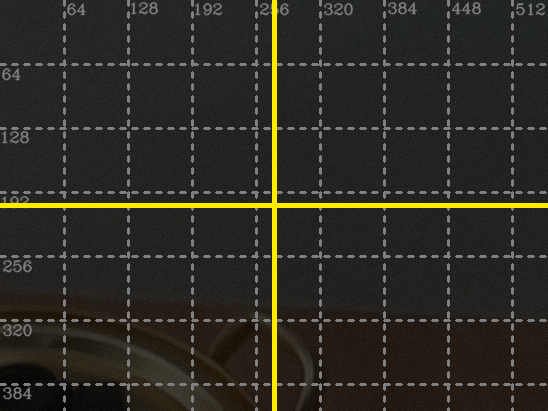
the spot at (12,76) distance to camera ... 375 millimeters
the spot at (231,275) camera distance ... 448 millimeters
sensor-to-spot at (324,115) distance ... 415 millimeters
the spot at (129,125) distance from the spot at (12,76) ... 65 millimeters
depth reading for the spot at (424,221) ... 454 millimeters
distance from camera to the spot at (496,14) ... 407 millimeters
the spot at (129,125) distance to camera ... 398 millimeters
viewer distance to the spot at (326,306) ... 467 millimeters
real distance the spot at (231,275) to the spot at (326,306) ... 63 millimeters
